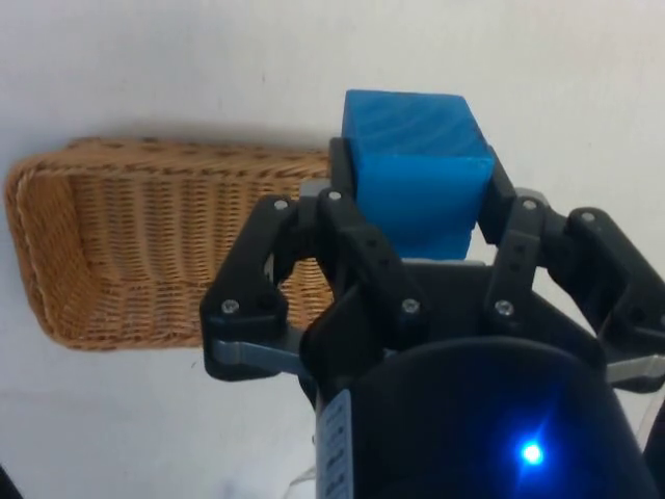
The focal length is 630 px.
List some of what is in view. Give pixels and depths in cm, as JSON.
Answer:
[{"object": "basket", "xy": [126, 261], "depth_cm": 51.8}, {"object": "blue cube", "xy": [418, 172], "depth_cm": 19.7}]

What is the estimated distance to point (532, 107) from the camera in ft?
1.619

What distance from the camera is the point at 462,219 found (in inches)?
8.30

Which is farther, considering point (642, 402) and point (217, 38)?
point (642, 402)

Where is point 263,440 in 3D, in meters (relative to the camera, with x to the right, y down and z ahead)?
(-0.083, 0.210, 0.739)

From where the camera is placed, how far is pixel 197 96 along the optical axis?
0.447 meters

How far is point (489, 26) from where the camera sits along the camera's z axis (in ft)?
1.457

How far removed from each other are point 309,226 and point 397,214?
3.6 centimetres

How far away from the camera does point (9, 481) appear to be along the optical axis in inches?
28.75

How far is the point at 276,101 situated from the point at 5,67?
0.584 ft

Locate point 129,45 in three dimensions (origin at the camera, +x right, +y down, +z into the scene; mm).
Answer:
(-134, -141, 417)

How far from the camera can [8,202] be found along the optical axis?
0.406 metres

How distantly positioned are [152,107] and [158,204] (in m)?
0.075

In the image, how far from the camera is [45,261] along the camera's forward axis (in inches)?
17.91

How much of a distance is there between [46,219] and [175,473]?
0.422m

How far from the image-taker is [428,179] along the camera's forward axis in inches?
7.83

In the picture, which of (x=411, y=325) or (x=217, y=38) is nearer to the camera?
(x=411, y=325)

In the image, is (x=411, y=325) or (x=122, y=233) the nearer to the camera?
(x=411, y=325)
